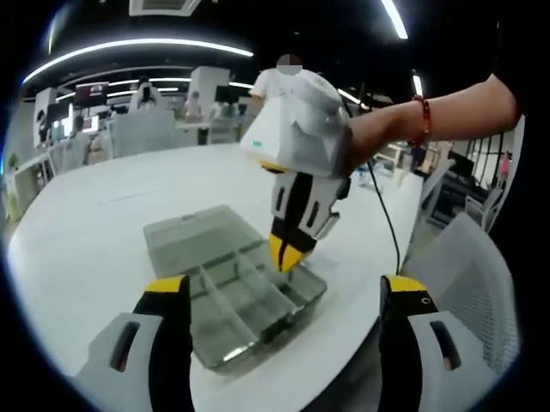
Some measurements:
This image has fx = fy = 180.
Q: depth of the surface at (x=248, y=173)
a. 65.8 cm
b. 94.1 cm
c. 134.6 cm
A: a.
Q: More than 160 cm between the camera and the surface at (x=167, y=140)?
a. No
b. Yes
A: a.
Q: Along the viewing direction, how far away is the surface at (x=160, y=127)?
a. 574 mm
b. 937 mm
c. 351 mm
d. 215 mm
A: b.
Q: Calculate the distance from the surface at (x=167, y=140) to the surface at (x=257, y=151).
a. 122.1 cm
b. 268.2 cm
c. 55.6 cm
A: a.
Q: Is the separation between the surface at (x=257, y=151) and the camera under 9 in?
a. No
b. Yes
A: b.
